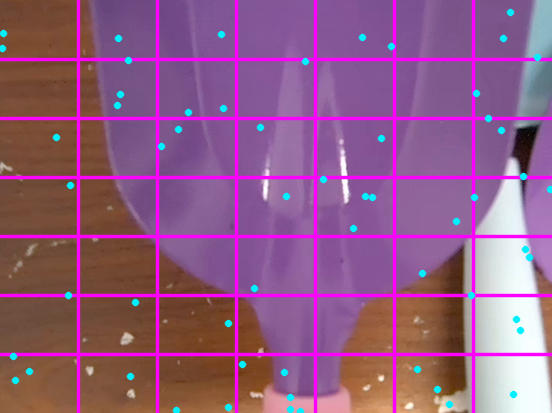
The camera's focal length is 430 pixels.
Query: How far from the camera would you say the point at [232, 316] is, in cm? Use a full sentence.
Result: The distance from the camera to the point at [232, 316] is 15.6 cm.
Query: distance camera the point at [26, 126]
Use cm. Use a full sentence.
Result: The camera is separated from the point at [26, 126] by 16.4 cm.
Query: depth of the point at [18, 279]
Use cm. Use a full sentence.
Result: Along the camera's viewing axis, the point at [18, 279] is 16.3 cm out.
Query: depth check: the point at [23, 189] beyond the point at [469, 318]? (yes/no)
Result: Yes.
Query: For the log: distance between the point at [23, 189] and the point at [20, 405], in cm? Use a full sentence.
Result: The point at [20, 405] lies at a distance from the point at [23, 189] of about 7.7 cm.
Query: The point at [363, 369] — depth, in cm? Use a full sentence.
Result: The z-distance from the camera to the point at [363, 369] is 15.1 cm.
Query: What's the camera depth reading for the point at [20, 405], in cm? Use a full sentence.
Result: The distance between the camera and the point at [20, 405] comes out to 16.2 cm.
